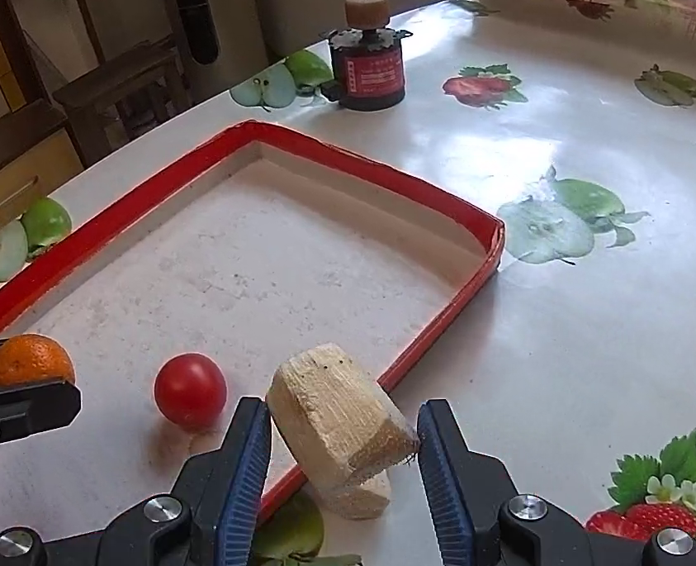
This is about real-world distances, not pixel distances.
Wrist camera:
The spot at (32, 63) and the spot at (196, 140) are 1.755 meters apart.
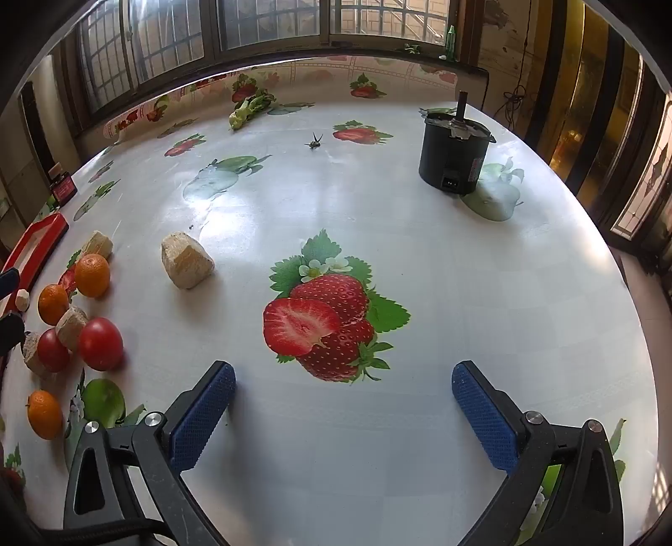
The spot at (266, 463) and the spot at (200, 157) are 0.329 meters apart.
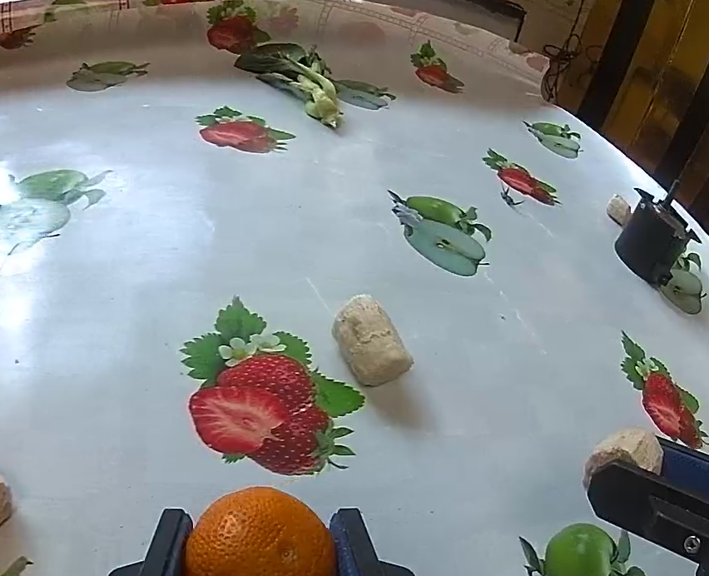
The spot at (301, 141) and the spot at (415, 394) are 0.244 meters apart.
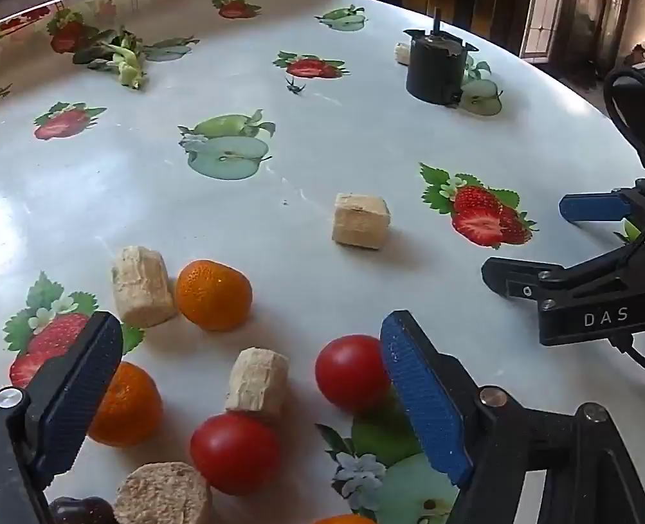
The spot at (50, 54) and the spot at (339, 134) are 0.445 meters apart.
